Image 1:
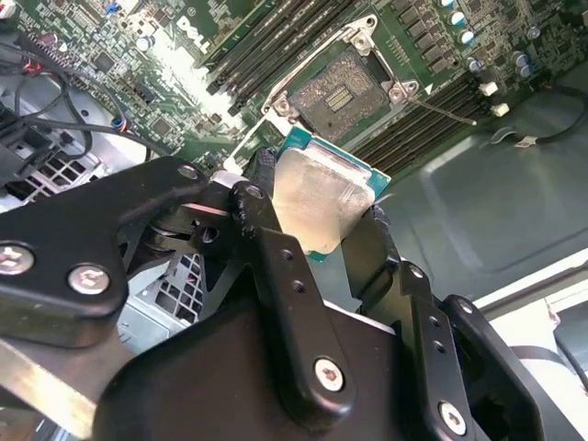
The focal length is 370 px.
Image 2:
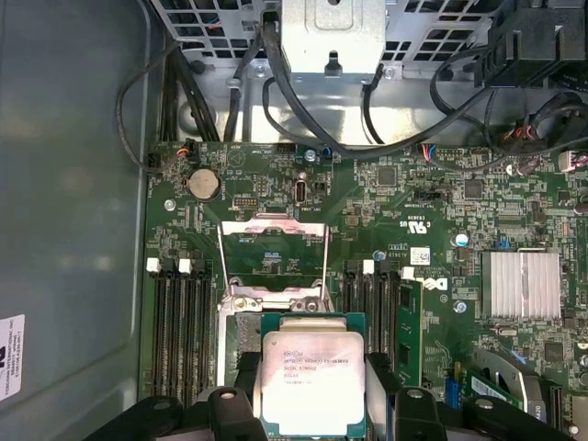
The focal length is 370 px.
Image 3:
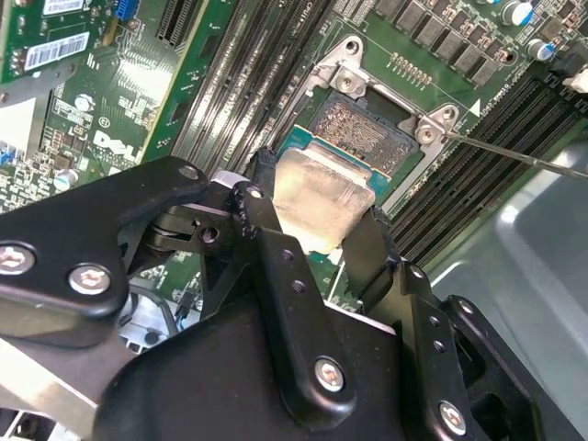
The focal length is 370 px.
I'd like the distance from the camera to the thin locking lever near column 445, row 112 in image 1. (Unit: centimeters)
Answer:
It's 27.6 centimeters away.
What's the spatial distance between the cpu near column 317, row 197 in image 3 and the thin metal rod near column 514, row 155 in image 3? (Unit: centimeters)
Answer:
That's roughly 7.4 centimeters.
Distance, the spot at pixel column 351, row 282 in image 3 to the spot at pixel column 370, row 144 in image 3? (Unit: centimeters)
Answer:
Somewhere around 7.3 centimeters.
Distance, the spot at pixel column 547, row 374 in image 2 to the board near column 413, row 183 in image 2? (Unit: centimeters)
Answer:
Straight line: 15.1 centimeters.
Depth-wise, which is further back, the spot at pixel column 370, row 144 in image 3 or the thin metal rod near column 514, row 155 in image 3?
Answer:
The spot at pixel column 370, row 144 in image 3 is more distant.
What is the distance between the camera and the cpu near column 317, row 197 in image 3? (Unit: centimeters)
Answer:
14.5 centimeters or so.
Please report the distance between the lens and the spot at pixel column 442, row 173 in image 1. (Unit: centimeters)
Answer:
It's about 28.9 centimeters away.
